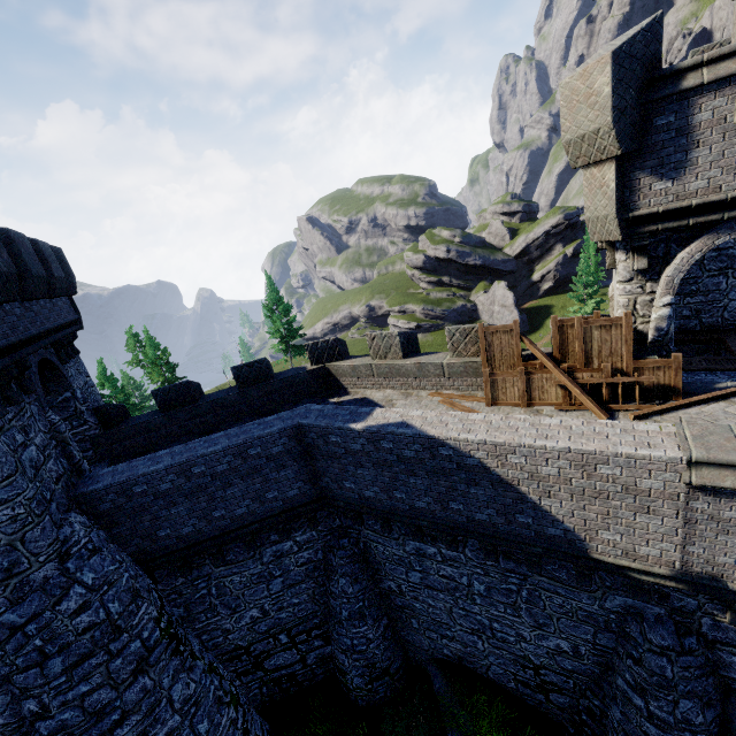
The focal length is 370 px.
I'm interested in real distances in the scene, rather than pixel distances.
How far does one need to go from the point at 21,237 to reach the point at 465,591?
15695mm

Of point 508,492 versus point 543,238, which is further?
point 543,238

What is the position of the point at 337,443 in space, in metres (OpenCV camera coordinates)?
(-0.81, 1.99, 9.74)

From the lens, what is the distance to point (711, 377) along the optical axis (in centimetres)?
942

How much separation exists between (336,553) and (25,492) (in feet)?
27.1

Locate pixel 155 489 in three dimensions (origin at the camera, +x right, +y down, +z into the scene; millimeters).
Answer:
(-5630, 3220, 9766)

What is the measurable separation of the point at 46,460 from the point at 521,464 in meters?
10.8

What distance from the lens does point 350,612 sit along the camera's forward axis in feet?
39.4

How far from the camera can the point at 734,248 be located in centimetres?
1077

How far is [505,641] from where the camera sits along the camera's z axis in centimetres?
1038

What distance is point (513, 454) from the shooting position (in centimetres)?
726

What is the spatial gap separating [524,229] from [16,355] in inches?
2758

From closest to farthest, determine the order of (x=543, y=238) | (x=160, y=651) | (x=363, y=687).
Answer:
(x=160, y=651) → (x=363, y=687) → (x=543, y=238)

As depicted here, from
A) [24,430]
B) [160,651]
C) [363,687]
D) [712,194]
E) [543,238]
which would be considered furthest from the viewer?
[543,238]

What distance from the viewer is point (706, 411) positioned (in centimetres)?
820

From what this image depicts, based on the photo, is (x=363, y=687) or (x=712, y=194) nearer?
(x=712, y=194)

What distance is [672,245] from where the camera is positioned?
8.40 metres

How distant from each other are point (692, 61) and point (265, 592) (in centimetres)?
1699

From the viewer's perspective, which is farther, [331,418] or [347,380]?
[347,380]

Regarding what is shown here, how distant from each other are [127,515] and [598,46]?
382 feet

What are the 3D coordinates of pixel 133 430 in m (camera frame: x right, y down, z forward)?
(-8.36, 2.24, 13.14)

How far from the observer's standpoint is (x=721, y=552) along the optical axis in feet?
20.0

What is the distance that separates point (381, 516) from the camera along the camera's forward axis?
10.2 metres
